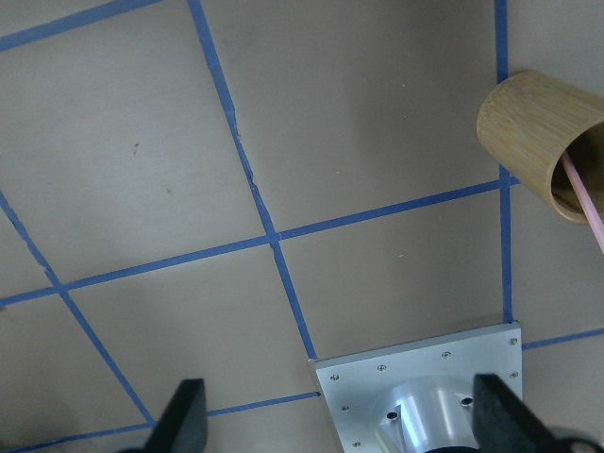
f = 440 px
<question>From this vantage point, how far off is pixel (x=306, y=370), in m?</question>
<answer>0.559 m</answer>
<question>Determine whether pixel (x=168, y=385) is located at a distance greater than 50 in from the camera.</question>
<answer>no</answer>
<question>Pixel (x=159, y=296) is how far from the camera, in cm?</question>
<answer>49.4 cm</answer>
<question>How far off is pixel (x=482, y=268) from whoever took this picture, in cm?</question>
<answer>48.5 cm</answer>
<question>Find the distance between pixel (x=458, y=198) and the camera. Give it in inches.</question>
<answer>17.3 in</answer>
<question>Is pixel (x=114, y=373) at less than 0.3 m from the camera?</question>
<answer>no</answer>
